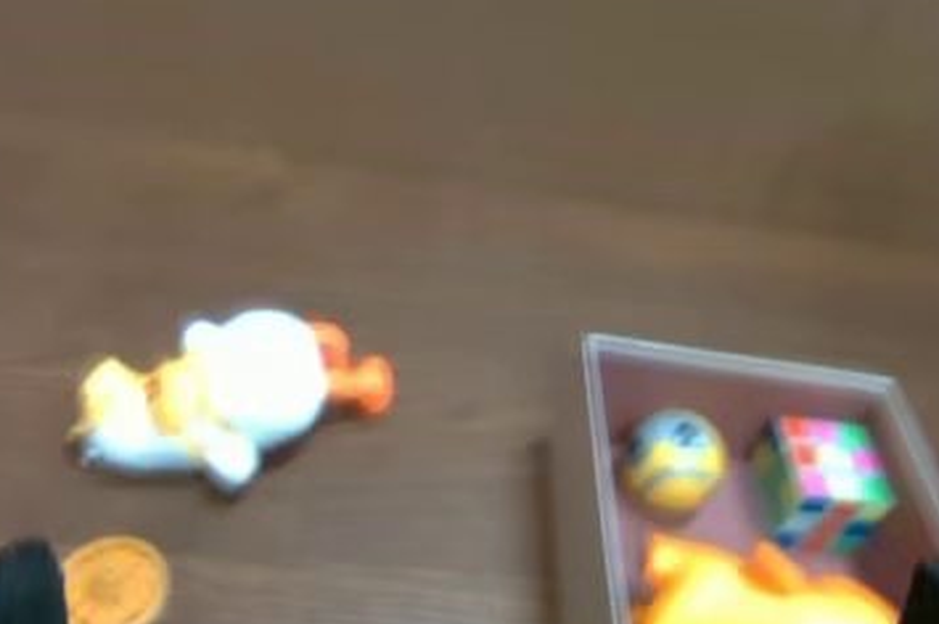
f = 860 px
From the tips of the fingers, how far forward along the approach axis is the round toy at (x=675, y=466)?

About 32 cm

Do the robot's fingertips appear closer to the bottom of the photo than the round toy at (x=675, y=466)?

Yes

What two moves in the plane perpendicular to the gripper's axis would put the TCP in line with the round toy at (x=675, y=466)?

Right: 11 cm; down: 24 cm

